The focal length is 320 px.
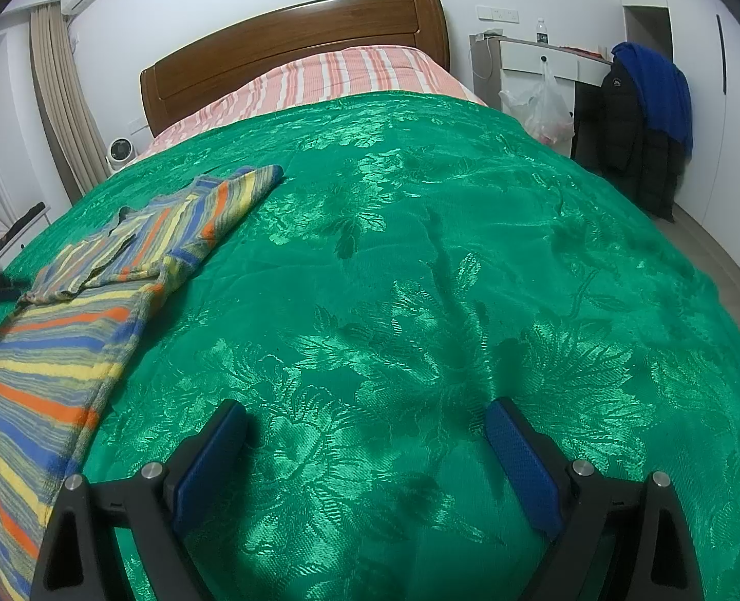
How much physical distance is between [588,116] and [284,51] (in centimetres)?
157.8

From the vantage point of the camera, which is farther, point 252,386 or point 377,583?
point 252,386

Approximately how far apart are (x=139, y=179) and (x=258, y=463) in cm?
78.2

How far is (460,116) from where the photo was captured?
458 mm

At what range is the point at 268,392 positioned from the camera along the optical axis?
0.395 feet

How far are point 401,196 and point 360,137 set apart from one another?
0.656ft

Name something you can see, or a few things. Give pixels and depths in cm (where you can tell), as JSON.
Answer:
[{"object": "pink striped sheet", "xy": [335, 75], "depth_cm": 110.8}, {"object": "plastic bag", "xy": [545, 101], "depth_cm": 108.3}, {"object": "wooden headboard", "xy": [283, 39]}]

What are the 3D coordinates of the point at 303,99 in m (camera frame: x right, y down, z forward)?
(-0.258, -0.813, 1.079)

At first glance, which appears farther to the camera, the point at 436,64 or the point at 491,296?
the point at 436,64

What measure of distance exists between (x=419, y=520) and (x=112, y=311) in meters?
0.222

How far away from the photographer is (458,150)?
11.92 inches

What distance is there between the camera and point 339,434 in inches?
4.14

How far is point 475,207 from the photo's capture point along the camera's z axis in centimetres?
20.3

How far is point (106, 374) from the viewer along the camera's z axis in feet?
0.418

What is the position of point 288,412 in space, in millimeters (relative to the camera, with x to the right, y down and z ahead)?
(-31, 42, 113)

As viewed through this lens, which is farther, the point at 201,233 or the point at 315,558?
the point at 201,233

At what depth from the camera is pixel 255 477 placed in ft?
0.313

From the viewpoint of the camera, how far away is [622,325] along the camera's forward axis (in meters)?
0.119
